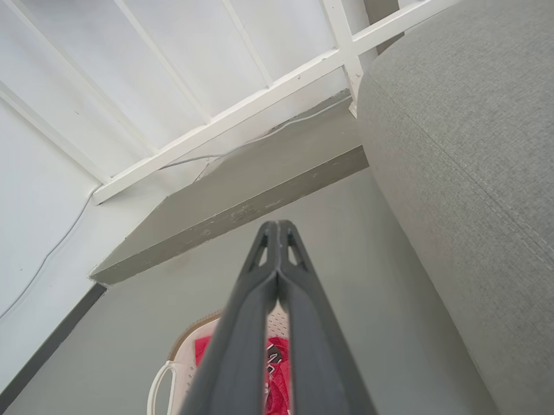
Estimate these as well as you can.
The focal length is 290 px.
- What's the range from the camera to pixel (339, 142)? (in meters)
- About 0.75 meters from the camera.
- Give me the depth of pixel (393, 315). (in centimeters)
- Maybe 48 centimeters.
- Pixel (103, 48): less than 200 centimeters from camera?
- yes
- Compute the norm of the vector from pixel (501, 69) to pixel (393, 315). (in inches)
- Around 15 inches.
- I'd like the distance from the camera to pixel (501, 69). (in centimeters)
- Roughly 24 centimeters from the viewpoint.
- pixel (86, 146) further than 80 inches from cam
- no
